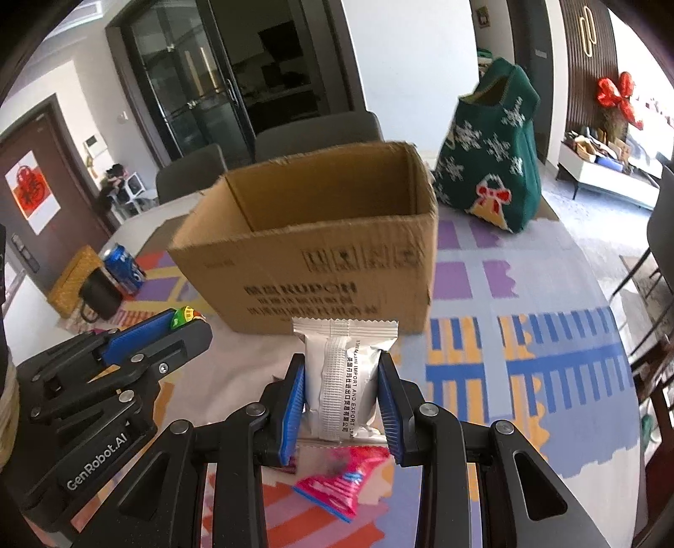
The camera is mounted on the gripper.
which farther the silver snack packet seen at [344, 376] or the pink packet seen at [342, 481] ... pink packet
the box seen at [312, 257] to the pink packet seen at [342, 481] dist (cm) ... 17.6
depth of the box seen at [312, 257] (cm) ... 18.7
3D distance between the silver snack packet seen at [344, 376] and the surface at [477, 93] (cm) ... 38.7
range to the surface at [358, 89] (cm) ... 106.4
